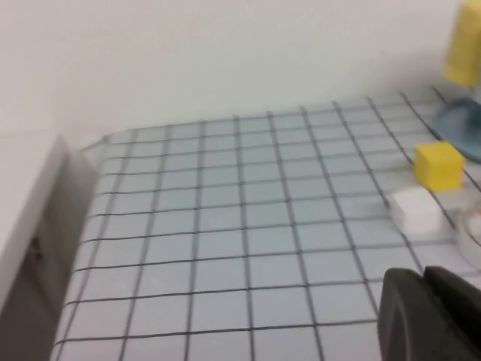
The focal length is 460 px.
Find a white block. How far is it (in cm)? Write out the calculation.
Pixel: (416, 213)
Edge pixels: (391, 216), (439, 206)
Span in the image = sqrt((439 - 391)^2 + (216 - 206)^2) = 49 px
Physical span ≈ 4.3 cm
Depth = focal length * physical span / span in the image = 460 * 4.3 / 49 = 40.4 cm
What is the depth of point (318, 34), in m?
0.610
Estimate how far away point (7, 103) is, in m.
0.615
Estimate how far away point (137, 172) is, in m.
0.550
